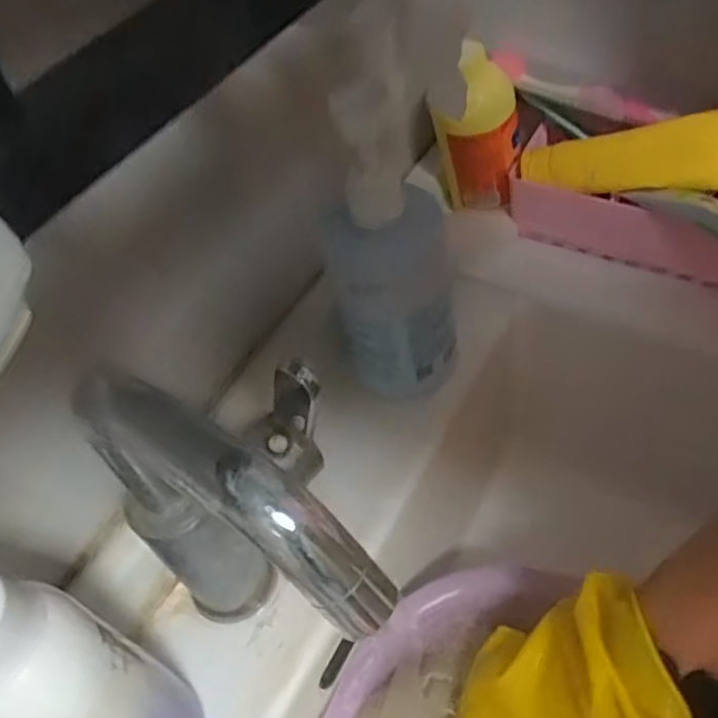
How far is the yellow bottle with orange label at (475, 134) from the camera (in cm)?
52.8
